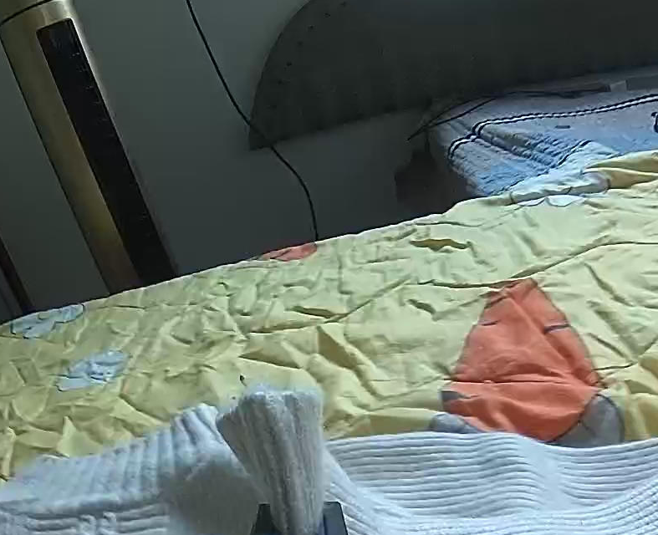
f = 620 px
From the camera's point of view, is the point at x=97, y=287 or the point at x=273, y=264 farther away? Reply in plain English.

That's the point at x=97, y=287.

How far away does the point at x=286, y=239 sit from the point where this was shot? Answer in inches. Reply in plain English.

Maybe 57.8 in.

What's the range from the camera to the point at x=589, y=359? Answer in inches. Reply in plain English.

Approximately 13.5 in.

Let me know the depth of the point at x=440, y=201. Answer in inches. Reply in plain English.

It's about 45.6 in away.

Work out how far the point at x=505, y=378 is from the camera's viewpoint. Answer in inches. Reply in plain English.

13.9 in.

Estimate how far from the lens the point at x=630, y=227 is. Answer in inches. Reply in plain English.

I'd estimate 19.6 in.

